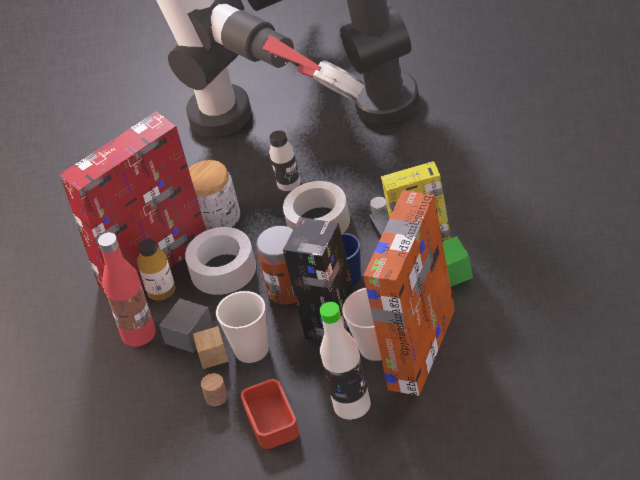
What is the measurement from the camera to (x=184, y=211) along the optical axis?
12.204ft

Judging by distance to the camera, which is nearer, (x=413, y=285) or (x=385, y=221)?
(x=413, y=285)

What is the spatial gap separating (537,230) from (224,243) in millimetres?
542

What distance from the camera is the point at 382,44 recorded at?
3819mm

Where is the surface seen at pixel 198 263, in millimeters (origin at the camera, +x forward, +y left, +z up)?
(3695, 208, -40)

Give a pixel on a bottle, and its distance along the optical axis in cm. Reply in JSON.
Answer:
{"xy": [283, 161], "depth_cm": 380.3}

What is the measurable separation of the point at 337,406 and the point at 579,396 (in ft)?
1.263

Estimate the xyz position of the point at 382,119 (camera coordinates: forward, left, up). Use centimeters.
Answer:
(392.0, -11.4, 21.9)

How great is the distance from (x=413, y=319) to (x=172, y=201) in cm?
53.5

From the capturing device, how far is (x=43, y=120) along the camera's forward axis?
409.9cm

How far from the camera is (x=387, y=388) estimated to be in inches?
137.54

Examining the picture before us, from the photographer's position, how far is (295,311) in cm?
364.6

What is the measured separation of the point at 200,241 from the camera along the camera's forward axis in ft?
12.244

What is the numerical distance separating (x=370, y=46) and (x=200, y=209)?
41.8 centimetres

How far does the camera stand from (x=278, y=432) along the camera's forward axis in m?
3.427

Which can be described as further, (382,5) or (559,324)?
(382,5)

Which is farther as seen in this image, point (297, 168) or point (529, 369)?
point (297, 168)

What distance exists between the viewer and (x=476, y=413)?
134.92 inches
